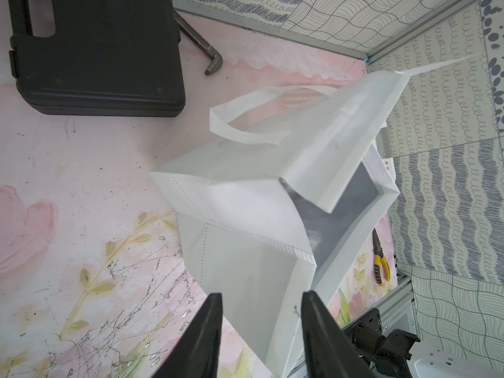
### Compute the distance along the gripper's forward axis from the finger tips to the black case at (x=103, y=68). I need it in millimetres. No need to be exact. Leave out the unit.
250

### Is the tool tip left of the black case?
Nope.

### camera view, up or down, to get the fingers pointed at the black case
up

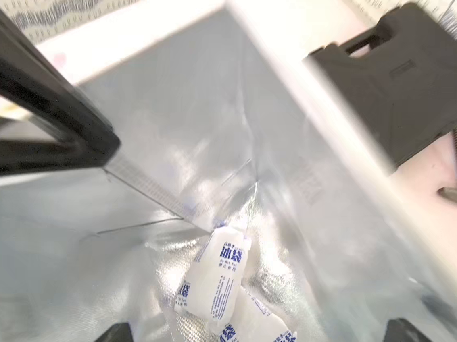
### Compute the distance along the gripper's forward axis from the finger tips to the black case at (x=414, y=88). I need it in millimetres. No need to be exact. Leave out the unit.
320

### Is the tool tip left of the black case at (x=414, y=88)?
Yep.

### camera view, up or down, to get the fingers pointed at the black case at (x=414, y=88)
up

